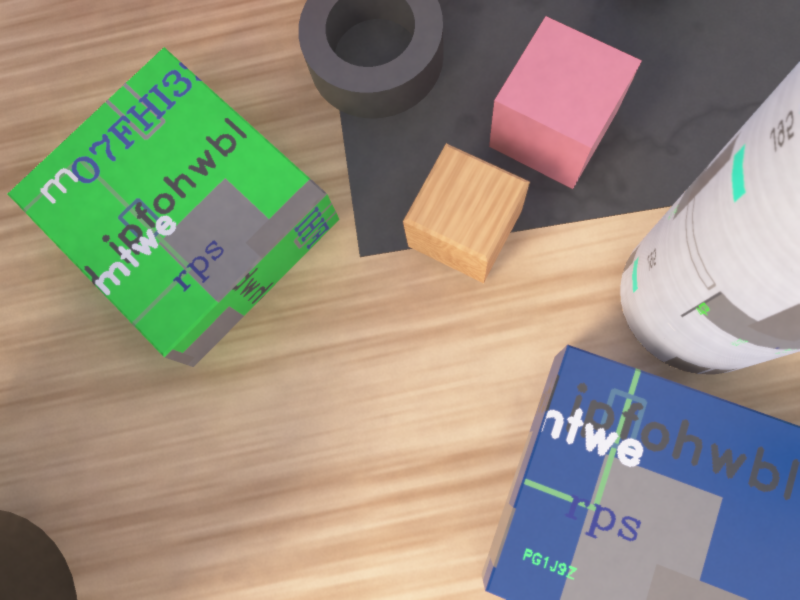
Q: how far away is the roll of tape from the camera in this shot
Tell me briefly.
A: 9.4 in, roughly.
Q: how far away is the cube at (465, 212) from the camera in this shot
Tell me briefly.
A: 8.5 in, roughly.
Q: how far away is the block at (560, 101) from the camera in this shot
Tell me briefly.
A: 8.5 in, roughly.
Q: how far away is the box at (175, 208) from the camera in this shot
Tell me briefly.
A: 9.0 in, roughly.
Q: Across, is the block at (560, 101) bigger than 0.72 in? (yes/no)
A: yes
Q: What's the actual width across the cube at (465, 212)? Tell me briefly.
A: 1.2 in wide.
